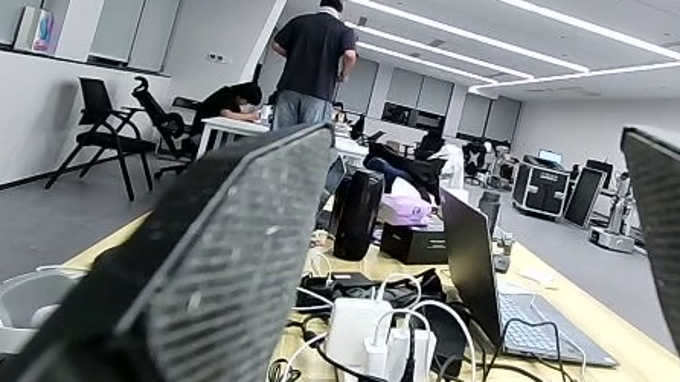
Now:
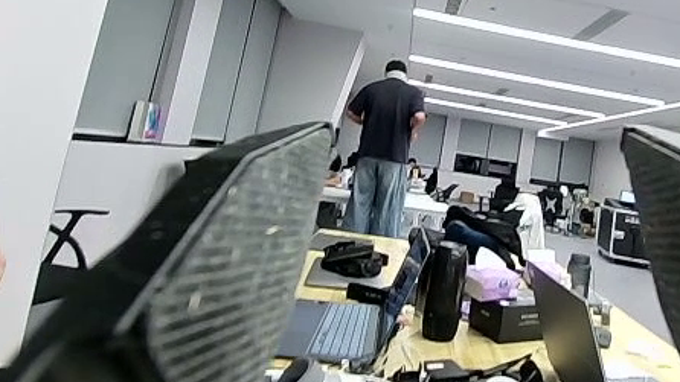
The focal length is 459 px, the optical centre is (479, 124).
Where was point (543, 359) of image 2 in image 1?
[446, 278]
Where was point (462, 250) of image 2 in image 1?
[379, 177]
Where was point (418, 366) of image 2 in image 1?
[325, 274]
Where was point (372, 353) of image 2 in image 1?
hidden
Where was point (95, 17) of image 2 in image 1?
out of view
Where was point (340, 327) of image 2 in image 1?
hidden
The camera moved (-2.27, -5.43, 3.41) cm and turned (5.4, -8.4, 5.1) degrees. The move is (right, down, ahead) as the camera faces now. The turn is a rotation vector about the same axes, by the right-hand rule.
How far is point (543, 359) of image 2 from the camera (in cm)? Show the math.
Same point in image 1: (446, 278)
Lens distortion: small
Corrected for the turn = (446, 278) rotated by (-5.4, 8.4, -5.1) degrees = (530, 328)
Shift in y = 328 − 359 = -31 px
Pixels from centre = 328 − 124 = 204 px
Depth = (focal length × move down − pixels from centre × move ahead) / shift = (459 × (-5.43) − 204 × 3.41) / (-31) = (-2492.37 − 695.64) / (-31) = -3188.01 / (-31) = 102.8 cm
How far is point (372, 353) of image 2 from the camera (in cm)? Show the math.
Same point in image 1: hidden, so can't triangulate
Depth by eye ≈ 90.2 cm
